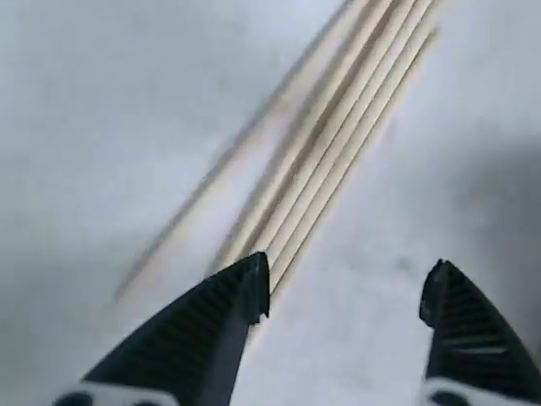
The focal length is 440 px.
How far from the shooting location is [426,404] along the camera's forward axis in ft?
0.25

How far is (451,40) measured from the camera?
183mm

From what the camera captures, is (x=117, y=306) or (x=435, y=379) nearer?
(x=435, y=379)

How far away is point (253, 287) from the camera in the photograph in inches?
4.80

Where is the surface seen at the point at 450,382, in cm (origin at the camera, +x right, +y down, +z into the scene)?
(3.3, 3.3, 8.3)

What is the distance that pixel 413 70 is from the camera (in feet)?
0.61

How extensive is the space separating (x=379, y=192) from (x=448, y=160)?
32 mm

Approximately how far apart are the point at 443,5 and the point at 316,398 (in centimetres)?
18.2

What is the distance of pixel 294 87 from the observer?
0.618 feet

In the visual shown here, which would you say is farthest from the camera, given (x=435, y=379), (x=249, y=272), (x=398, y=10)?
(x=398, y=10)

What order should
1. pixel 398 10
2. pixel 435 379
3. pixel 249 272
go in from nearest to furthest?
pixel 435 379, pixel 249 272, pixel 398 10

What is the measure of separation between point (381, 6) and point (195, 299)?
14.3 cm

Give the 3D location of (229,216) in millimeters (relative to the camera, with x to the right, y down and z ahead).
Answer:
(-18, 6, 197)

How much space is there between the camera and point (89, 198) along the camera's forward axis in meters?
0.20

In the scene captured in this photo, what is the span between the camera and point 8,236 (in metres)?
0.20

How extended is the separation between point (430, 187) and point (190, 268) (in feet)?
0.37

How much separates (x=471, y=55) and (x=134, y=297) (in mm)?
181

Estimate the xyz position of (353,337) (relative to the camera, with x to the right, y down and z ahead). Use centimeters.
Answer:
(3.8, 6.1, 20.5)

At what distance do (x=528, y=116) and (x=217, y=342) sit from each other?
0.540ft

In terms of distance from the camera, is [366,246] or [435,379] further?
[366,246]

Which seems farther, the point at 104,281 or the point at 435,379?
the point at 104,281

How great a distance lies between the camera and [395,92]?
0.19 meters

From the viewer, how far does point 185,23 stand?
18.6cm
